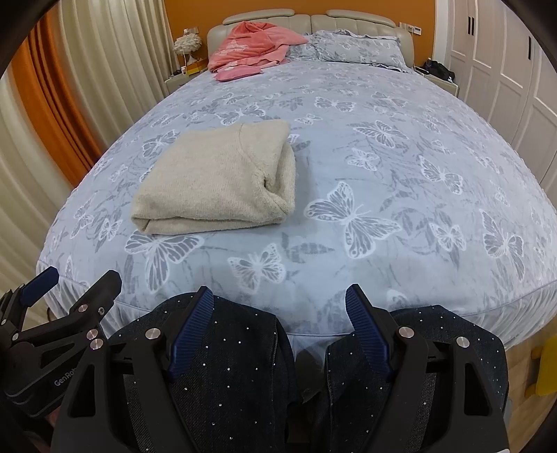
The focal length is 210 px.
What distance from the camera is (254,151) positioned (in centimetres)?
29.3

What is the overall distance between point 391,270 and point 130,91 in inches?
75.96

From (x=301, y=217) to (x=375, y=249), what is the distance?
0.109 metres

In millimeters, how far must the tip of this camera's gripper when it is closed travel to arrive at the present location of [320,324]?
112

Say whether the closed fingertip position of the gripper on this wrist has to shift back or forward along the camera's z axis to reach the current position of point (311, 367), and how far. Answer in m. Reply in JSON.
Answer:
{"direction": "forward", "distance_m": 0.060}

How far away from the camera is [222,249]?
0.278m

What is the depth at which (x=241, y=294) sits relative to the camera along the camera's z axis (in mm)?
239

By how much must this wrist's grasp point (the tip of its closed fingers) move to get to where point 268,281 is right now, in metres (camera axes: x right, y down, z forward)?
(-0.013, 0.021, 0.117)

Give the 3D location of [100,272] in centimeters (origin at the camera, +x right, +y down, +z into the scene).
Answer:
(-30.8, 6.9, 27.4)

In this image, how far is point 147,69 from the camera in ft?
3.956

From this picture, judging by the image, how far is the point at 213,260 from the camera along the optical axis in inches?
10.59

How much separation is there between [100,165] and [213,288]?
650 millimetres

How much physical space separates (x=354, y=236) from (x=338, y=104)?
47.9 cm

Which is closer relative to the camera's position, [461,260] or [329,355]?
[329,355]

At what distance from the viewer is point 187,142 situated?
355 mm

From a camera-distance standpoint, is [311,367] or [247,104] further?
[247,104]

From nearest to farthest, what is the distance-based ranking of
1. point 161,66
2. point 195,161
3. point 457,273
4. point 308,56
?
1. point 457,273
2. point 195,161
3. point 308,56
4. point 161,66

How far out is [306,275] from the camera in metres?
0.247

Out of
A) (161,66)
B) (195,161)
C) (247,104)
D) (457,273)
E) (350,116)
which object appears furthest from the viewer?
(161,66)

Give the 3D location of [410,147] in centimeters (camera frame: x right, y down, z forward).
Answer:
(29.5, -18.9, 39.3)

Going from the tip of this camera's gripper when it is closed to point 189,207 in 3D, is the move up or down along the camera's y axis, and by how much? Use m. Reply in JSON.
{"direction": "up", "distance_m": 0.068}

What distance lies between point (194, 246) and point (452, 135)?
2.370 feet

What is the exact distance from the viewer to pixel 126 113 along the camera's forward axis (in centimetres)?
114.8

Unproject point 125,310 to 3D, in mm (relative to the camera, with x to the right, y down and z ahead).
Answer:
(-216, 111, 235)

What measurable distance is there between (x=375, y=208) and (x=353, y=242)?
7.3 cm

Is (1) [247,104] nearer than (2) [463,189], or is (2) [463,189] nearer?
(2) [463,189]

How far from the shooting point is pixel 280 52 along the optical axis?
104.4cm
